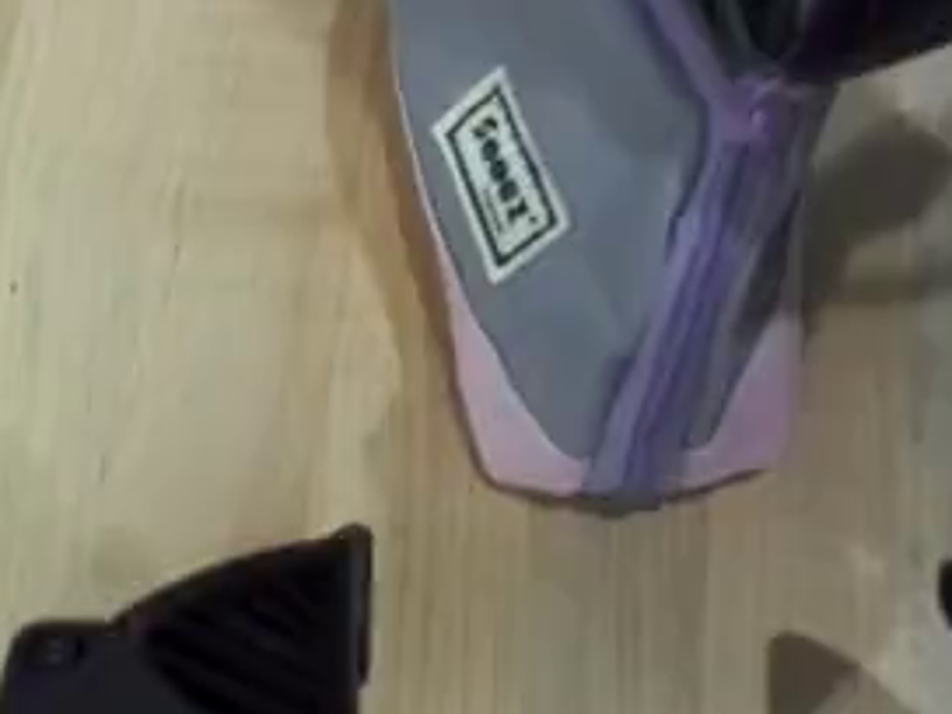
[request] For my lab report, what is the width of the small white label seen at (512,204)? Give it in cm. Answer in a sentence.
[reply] I'd say 1.8 cm.
